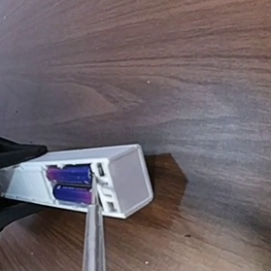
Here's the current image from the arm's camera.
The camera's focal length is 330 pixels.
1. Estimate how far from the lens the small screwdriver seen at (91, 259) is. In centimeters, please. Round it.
11
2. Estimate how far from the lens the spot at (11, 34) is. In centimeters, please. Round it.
41
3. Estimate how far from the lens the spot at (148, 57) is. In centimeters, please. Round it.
18
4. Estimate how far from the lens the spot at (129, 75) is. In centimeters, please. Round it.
19
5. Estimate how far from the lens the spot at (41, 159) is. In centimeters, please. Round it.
19
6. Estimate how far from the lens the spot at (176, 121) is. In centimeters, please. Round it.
16
